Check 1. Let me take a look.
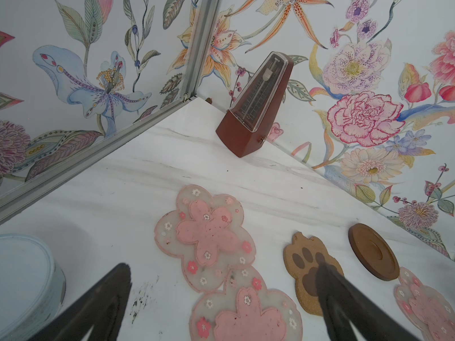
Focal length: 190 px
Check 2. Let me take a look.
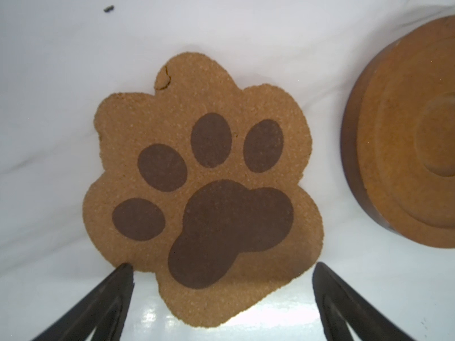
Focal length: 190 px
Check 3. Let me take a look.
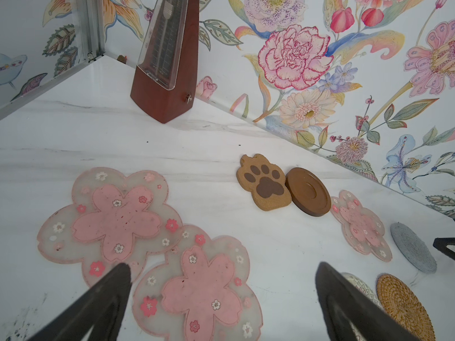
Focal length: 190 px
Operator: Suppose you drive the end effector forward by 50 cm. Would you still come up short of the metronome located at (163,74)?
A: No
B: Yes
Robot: A: No
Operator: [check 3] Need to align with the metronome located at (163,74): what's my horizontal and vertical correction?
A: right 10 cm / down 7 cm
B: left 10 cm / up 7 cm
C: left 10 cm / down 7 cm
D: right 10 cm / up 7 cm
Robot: B: left 10 cm / up 7 cm
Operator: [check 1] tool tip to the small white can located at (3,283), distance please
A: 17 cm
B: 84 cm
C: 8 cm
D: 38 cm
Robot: A: 17 cm
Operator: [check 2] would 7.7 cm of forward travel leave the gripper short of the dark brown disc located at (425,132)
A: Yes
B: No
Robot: B: No
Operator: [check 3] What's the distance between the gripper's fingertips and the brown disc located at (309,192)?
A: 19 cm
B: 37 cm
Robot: B: 37 cm
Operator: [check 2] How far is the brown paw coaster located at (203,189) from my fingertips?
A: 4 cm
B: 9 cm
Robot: A: 4 cm
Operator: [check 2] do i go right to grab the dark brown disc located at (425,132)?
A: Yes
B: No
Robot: A: Yes
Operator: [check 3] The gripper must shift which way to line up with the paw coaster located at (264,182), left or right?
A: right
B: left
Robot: A: right
